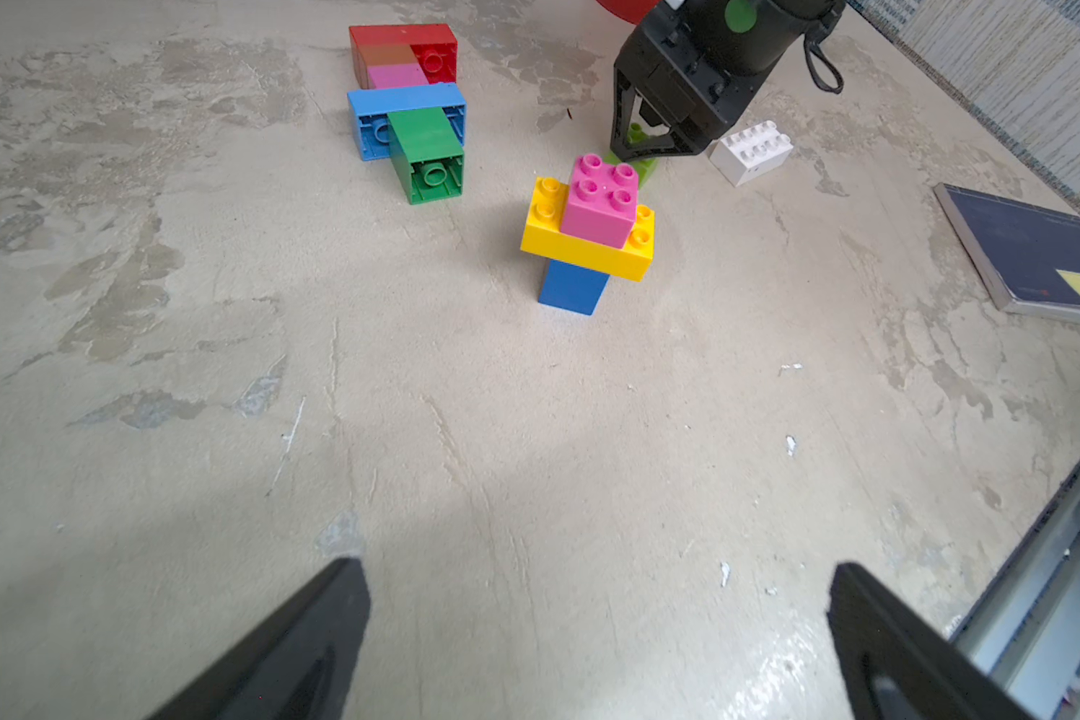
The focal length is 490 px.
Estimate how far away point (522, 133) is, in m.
0.335
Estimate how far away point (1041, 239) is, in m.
0.442
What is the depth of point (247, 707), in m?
0.062
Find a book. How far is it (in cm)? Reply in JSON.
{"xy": [1051, 271], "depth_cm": 41.2}
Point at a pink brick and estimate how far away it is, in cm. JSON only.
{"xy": [604, 195], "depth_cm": 21.6}
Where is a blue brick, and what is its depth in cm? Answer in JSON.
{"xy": [575, 286], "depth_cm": 25.4}
